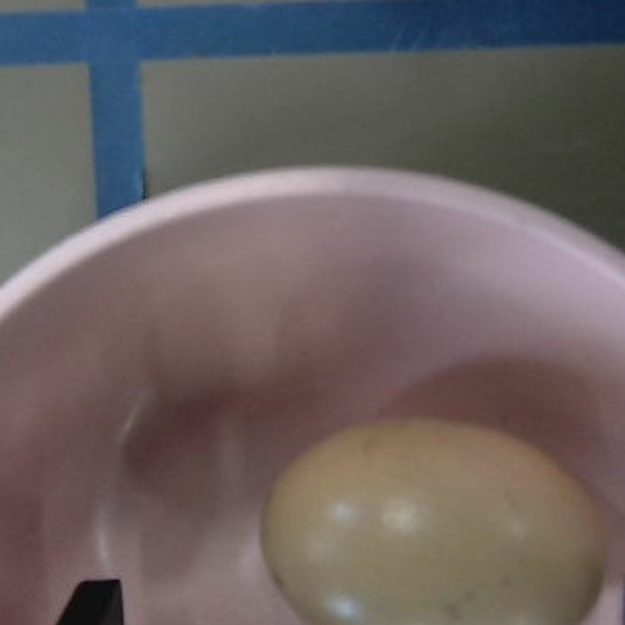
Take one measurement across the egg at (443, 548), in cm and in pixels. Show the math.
Real span ~ 5.7 cm
Edge pixels: (261, 526), (602, 569)
Apparent span = sqrt((602 - 261)**2 + (569 - 526)**2) = 344 px
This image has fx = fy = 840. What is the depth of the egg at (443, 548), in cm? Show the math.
Distance from the camera = focal length * real span / apparent span = 840 * 5.7 / 344 = 13.9 cm
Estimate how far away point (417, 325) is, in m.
0.154
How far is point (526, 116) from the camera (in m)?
0.160
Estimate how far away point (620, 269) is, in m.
0.111
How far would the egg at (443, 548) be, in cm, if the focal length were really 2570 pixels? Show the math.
Distance from the camera = focal length * real span / apparent span = 2570 * 5.7 / 344 = 42.6 cm
